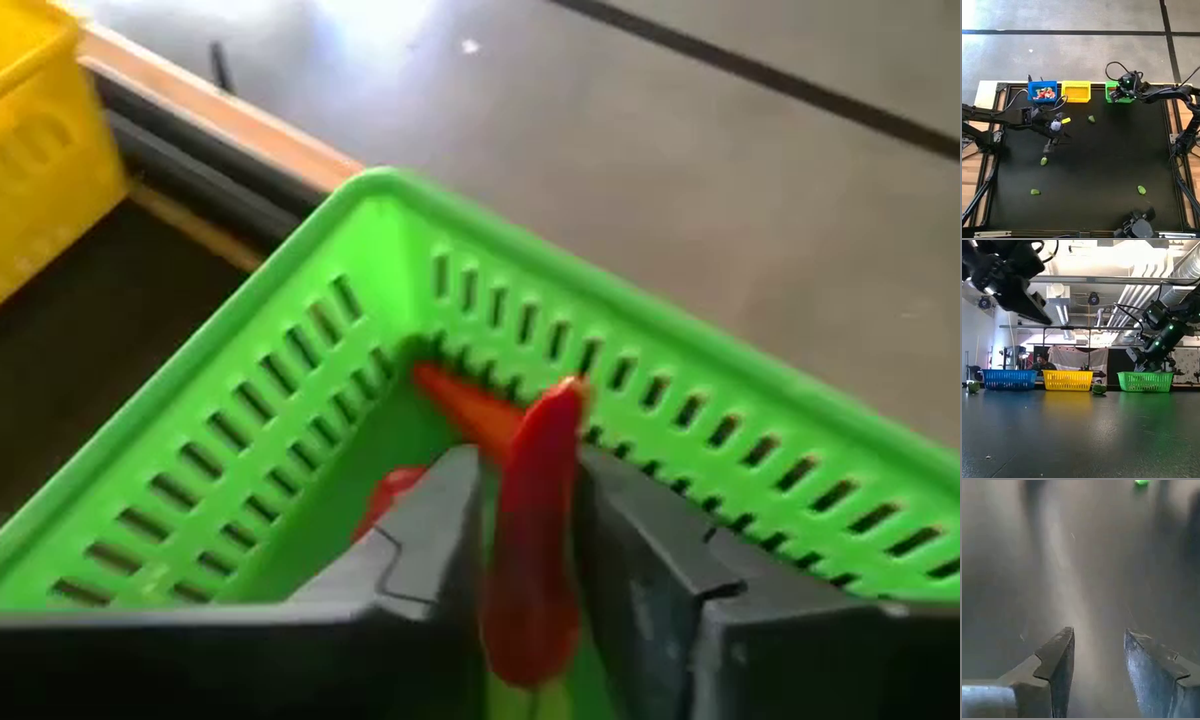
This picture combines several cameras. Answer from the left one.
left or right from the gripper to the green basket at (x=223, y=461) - left
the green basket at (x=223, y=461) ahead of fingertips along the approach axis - 1.2cm
